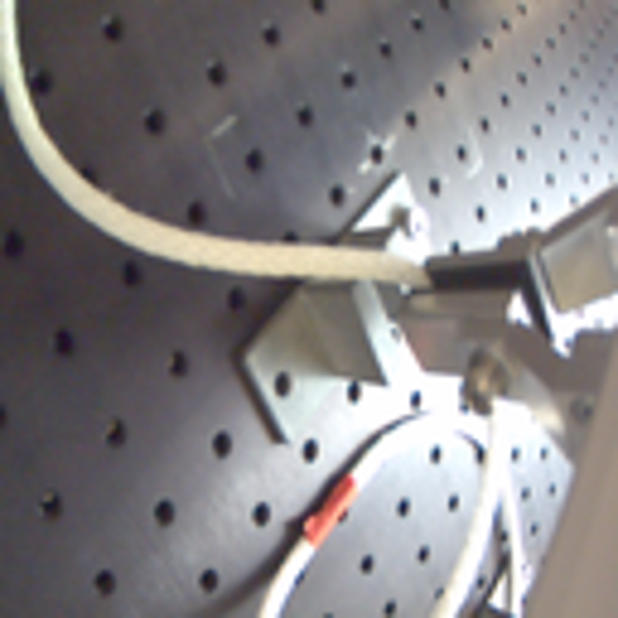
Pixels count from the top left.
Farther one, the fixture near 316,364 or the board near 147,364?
The fixture.
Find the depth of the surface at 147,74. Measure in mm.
138 millimetres.
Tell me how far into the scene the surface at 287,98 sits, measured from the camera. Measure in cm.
16.7 centimetres.
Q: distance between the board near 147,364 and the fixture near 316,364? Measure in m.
0.058 metres.
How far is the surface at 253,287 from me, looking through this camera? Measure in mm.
161 millimetres.
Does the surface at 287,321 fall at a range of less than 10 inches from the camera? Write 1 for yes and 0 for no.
1
